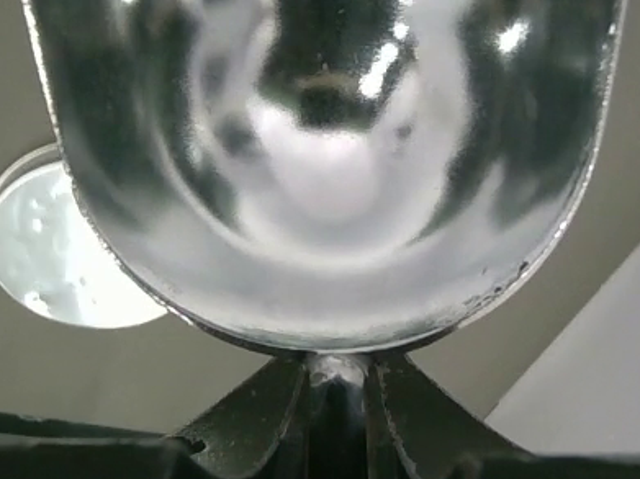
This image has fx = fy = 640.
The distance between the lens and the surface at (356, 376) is 9.9 cm.
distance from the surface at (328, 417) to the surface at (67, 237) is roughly 19.4 cm
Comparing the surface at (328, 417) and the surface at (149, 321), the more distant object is the surface at (149, 321).
